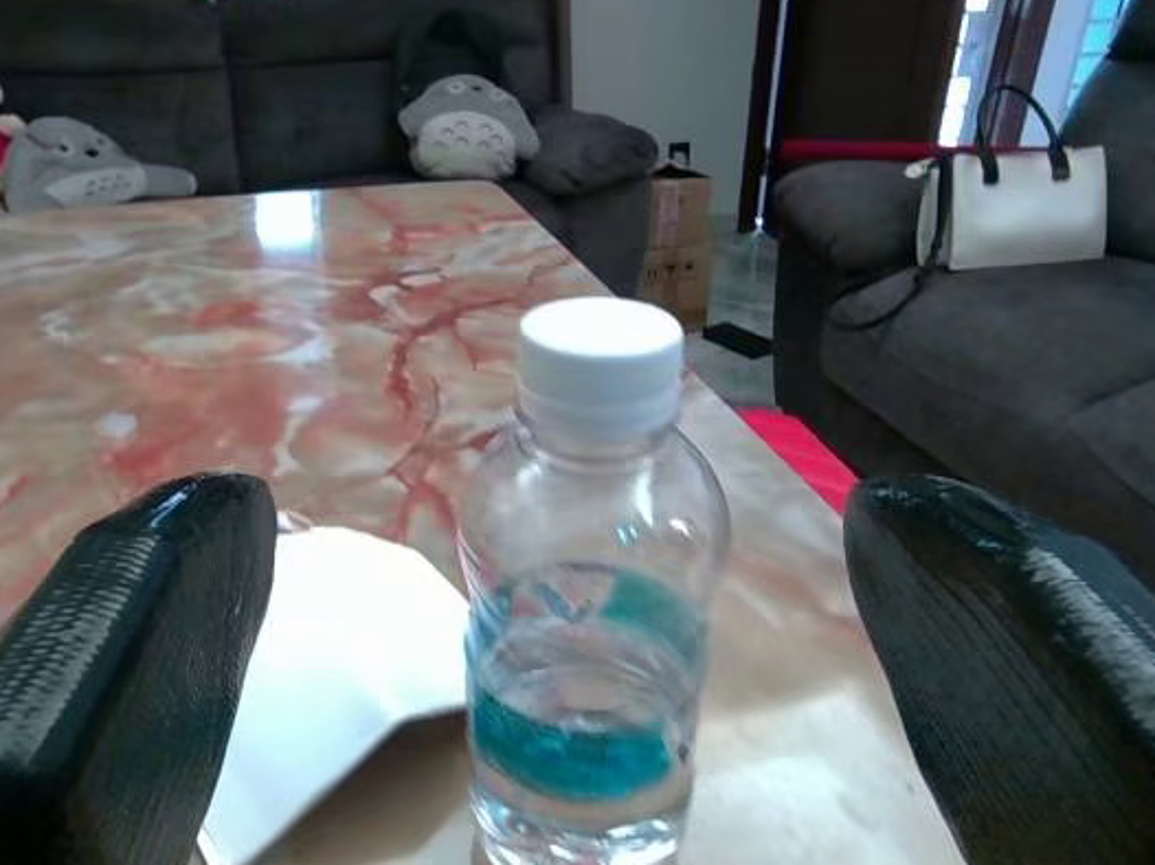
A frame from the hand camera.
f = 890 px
(1) If the camera panned left, would the white paper at (356, 659)'s distance from the centre of the view grow? Answer in JSON.
Solution: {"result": "no"}
(2) Would you be wrong to say the white paper at (356, 659) is in neither the centre nor the right of the picture? Answer in JSON.
Solution: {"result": "no"}
